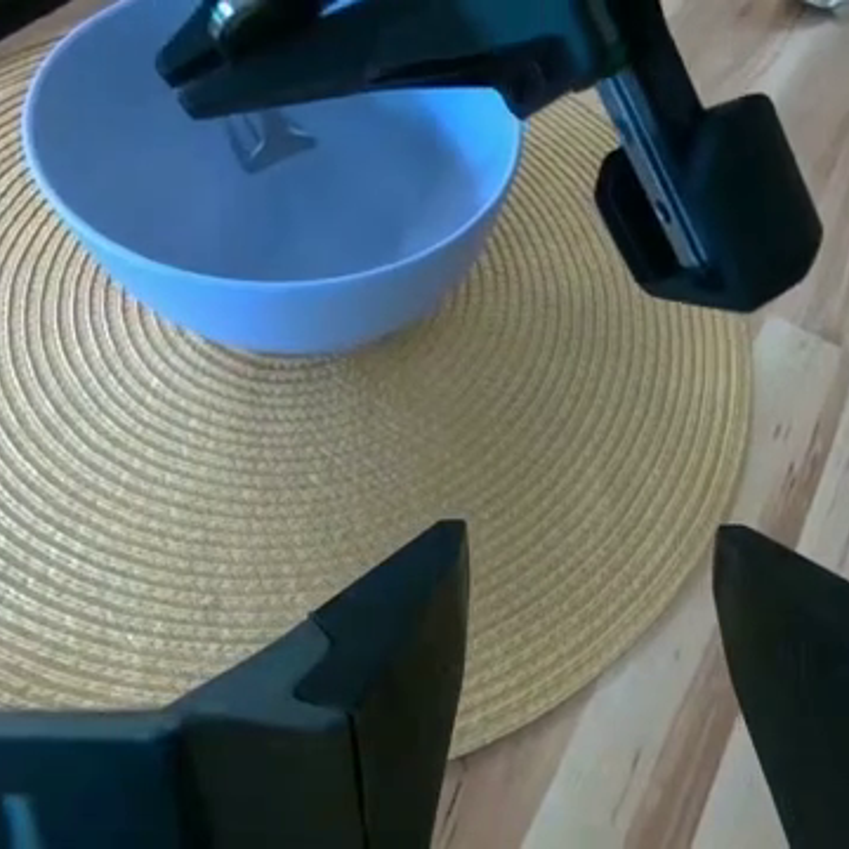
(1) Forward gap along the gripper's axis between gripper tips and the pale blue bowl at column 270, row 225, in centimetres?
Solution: 21.0 cm
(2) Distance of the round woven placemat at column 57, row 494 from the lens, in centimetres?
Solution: 24.8 cm
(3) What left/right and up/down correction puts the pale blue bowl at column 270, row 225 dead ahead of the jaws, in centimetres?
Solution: left 11.5 cm, up 3.0 cm
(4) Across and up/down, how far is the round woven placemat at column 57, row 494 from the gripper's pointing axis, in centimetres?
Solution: left 16.7 cm, down 4.8 cm
